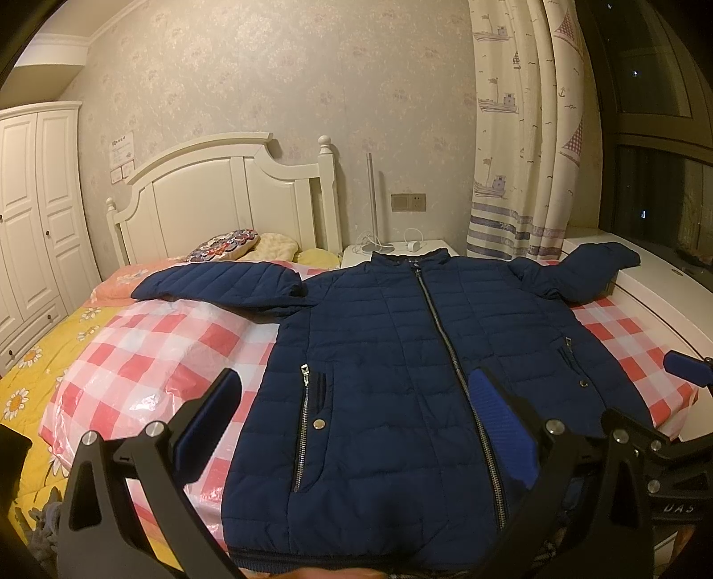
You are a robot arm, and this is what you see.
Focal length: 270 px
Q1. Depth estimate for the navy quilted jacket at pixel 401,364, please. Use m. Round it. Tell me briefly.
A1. About 0.35 m from the camera.

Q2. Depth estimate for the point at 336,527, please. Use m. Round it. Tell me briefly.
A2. About 0.17 m from the camera.

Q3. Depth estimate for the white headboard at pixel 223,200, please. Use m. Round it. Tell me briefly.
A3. About 1.31 m from the camera.

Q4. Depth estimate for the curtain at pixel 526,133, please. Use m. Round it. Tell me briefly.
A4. About 0.71 m from the camera.

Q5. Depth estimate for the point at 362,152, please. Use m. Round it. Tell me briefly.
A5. About 1.24 m from the camera.

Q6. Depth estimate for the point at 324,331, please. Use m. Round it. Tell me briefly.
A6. About 0.44 m from the camera.

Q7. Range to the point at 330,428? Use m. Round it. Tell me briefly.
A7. Estimated at 0.27 m.

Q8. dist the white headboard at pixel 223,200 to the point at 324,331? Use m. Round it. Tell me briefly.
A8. Somewhere around 1.24 m.

